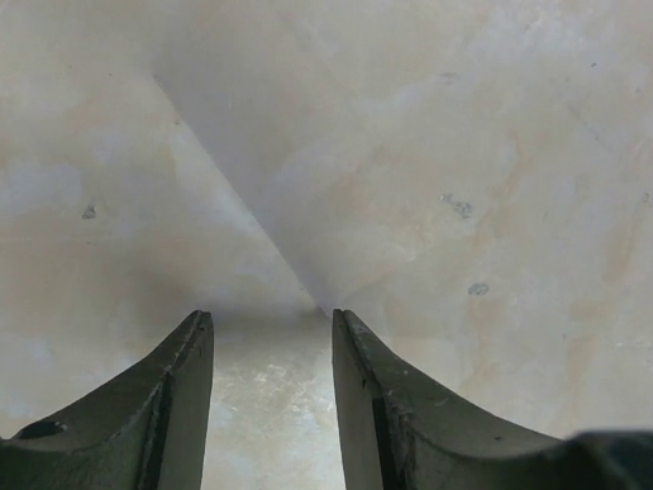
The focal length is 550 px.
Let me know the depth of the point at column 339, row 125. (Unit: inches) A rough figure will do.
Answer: approximately 6 inches
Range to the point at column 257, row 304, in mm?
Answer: approximately 151 millimetres
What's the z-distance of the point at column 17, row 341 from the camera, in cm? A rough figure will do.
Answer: approximately 14 centimetres
